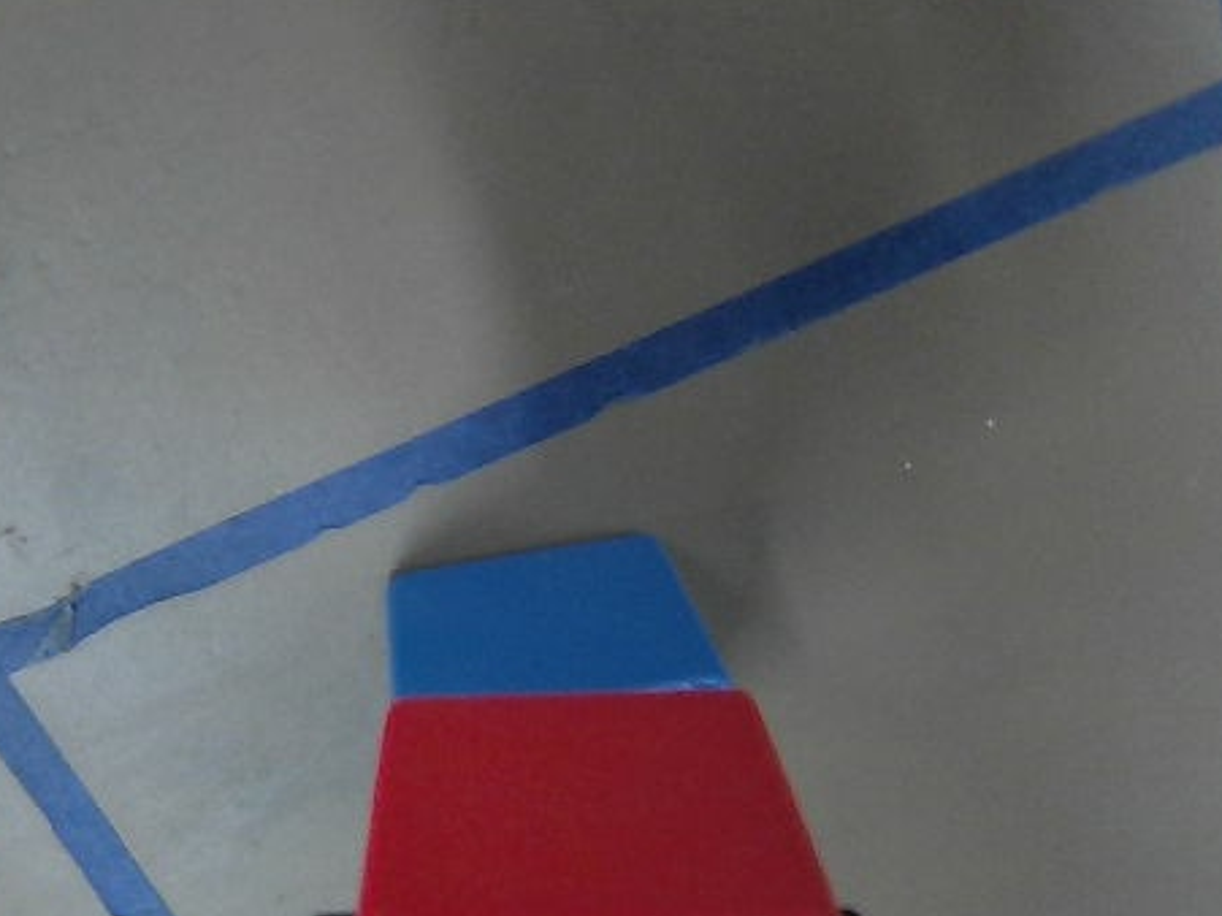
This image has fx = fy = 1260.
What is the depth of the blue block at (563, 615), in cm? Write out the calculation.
Actual span ≈ 4.9 cm
Edges: (391, 621), (695, 612)
Span in the image = √((695 − 391)² + (621 − 612)²) = 304 px
Depth = focal length × actual span ÷ span in the image = 1260 × 4.9 ÷ 304 = 20.3 cm
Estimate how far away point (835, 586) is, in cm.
23.1
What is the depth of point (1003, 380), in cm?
21.7
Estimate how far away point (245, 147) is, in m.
0.19
